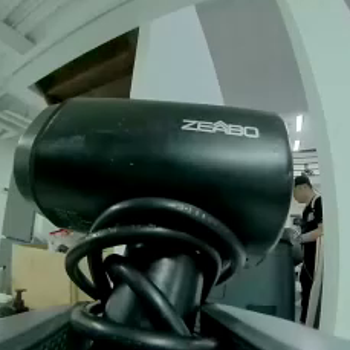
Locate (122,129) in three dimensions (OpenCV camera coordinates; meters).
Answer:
(-0.022, -0.020, 0.095)

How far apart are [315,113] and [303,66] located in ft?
0.677

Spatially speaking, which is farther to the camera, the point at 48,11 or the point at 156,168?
the point at 48,11

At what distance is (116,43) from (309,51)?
1480 millimetres

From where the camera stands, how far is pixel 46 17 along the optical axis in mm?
1433

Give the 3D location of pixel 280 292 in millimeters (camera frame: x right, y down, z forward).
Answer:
(411, 440, 789)

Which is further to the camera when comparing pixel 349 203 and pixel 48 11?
pixel 48 11

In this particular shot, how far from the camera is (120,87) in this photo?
192.3 centimetres

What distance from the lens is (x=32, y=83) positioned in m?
1.806

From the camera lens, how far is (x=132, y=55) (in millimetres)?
1634

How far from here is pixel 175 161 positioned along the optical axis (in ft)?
0.301

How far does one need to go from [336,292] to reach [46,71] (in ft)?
7.361

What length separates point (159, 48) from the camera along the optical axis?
1.386 m

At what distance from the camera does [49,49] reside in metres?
1.498

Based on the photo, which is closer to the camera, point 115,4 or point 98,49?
point 115,4

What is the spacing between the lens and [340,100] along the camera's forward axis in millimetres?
572

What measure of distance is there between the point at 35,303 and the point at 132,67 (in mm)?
1746
